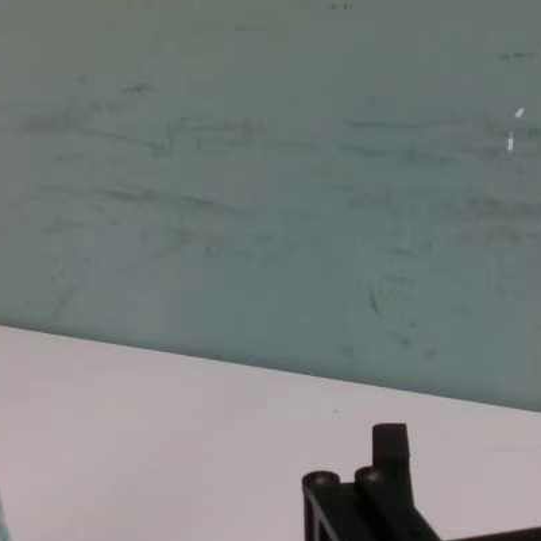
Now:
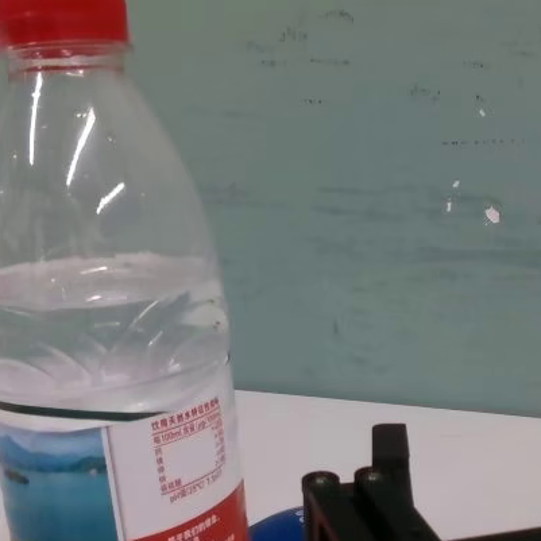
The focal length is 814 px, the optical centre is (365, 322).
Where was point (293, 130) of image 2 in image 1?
[315, 47]
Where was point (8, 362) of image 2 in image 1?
out of view
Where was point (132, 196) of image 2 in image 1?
out of view
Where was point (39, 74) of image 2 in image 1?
out of view
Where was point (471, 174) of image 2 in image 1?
[540, 99]
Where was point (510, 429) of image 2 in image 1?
out of view
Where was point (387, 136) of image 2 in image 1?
[431, 51]
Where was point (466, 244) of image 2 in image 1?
[533, 195]
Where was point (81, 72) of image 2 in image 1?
out of view
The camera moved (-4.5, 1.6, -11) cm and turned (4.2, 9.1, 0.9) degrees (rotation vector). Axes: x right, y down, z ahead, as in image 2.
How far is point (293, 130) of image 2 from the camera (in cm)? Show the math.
Same point in image 1: (315, 47)
Lens distortion: small
With the camera's turn undone = (315, 47) rotated by (-4.2, -9.1, -0.9) degrees = (181, 108)
Disparity in x = 181 - 293 = -112 px
Pixels from centre = 181 - 365 = -184 px
Depth = (focal length * move right - pixels from centre * move ahead) / disparity = (814 * (-4.5) - (-184) * (-11)) / (-112) = (-3663 - 2024) / (-112) = -5687 / (-112) = 50.8 cm
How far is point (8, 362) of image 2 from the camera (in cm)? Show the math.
Same point in image 1: out of view, so can't triangulate
Depth by eye ≈ 19.5 cm
